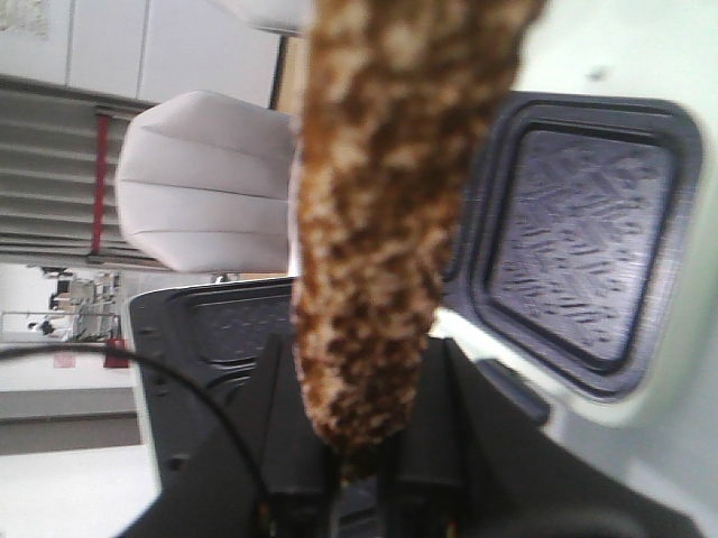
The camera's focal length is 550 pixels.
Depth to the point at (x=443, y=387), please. 9.5 cm
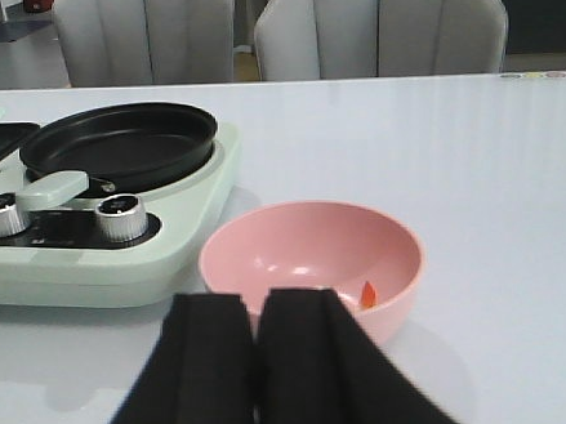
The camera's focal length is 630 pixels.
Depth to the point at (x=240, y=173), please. 63.0 cm
